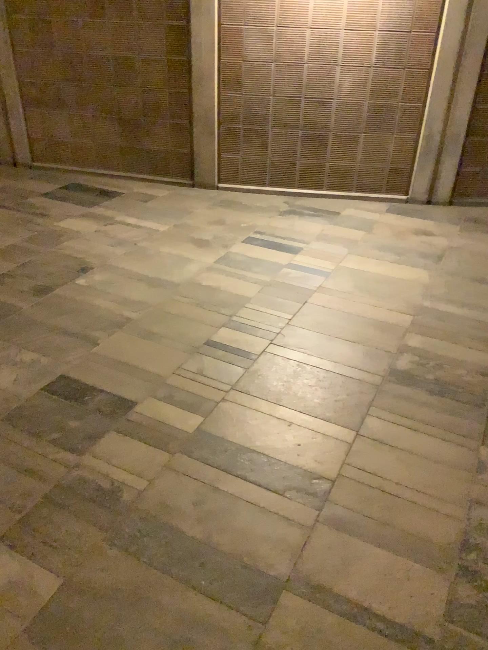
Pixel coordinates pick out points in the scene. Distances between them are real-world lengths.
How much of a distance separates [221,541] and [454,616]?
74cm

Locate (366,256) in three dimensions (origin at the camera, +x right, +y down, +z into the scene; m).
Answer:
(0.86, -0.43, 3.79)

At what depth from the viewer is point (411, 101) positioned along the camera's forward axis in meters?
4.35

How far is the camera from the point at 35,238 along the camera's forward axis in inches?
153

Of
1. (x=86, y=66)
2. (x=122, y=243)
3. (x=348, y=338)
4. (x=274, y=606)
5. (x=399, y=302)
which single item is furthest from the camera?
(x=86, y=66)

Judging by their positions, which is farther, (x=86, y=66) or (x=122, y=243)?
(x=86, y=66)

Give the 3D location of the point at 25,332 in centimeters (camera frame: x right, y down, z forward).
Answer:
(-114, 8, 284)

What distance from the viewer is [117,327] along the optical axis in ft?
9.53

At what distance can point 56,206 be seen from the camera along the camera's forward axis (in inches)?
175

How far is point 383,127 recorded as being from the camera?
448 centimetres

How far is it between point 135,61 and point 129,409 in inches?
134

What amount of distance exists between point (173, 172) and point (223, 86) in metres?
0.90

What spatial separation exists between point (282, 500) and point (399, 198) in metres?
3.51

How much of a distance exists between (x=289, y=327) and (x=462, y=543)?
1429 mm

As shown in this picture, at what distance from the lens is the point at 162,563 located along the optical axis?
1.71m

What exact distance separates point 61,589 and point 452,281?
2.83m

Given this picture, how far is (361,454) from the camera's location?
7.05 ft

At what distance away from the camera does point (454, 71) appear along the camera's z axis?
418 cm

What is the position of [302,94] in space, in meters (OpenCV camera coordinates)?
(0.49, -1.84, 4.43)

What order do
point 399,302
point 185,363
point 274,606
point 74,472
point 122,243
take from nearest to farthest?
point 274,606, point 74,472, point 185,363, point 399,302, point 122,243

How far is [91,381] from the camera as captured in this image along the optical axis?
2.51m

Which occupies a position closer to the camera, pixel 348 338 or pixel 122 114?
pixel 348 338

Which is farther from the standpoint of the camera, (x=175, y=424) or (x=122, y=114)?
(x=122, y=114)
